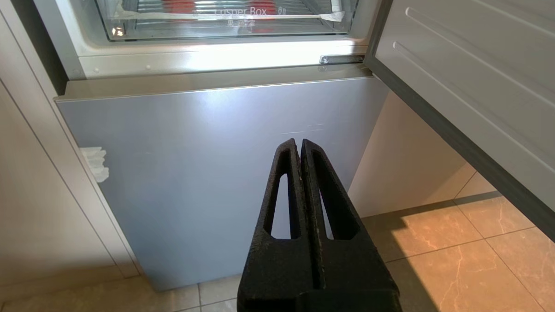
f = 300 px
Say the depth of point (465,97).
=> 40.2 cm
Distance between point (390,185) and point (427,152) please
=> 17.1 cm
Estimate the distance that separates point (83,11) and point (4,214).
=> 55.7 cm
